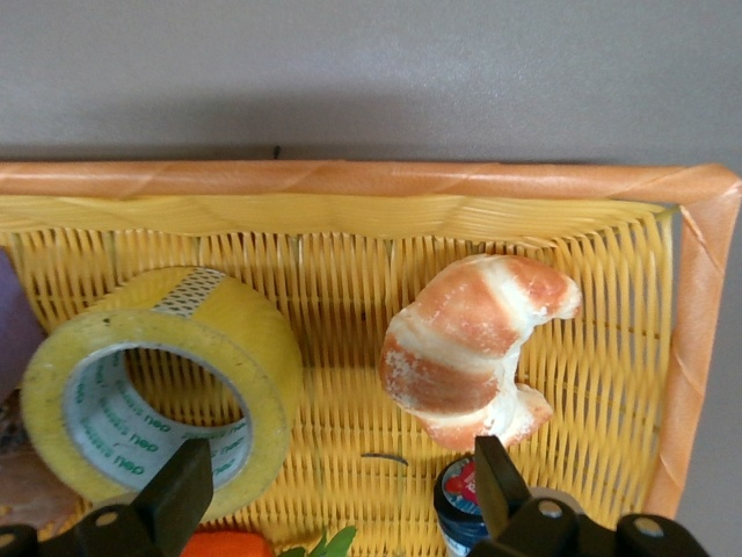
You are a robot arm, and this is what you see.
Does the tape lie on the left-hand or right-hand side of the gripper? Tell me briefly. The answer is left.
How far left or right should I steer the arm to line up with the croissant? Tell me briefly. Just about 50 mm right.
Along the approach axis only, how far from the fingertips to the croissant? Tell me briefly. 18 mm.
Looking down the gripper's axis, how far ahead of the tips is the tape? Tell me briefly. About 80 mm along the axis.
